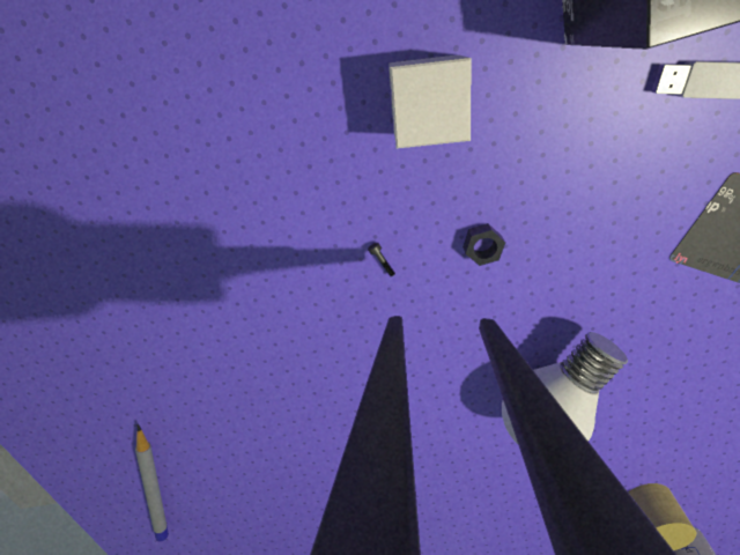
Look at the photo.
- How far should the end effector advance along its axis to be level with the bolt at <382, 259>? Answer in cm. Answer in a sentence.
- Depth-wise, along the approach, the bolt at <382, 259> lies in front of the fingers by 7.0 centimetres.
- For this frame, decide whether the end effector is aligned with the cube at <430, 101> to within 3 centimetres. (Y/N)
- N
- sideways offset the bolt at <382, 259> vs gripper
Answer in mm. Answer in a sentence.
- Relative to the jaws, the side-to-side position of the bolt at <382, 259> is 25 millimetres to the left.
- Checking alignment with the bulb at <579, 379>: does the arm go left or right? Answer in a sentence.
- Compared with the jaws, the bulb at <579, 379> is off to the right.
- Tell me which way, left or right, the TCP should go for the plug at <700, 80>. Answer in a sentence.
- Horizontally, the plug at <700, 80> is offset from the gripper to the right.
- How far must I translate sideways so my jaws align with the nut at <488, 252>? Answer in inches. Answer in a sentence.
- Compared with the fingertips, the nut at <488, 252> sits off to the side by 1.4 inches to the right.
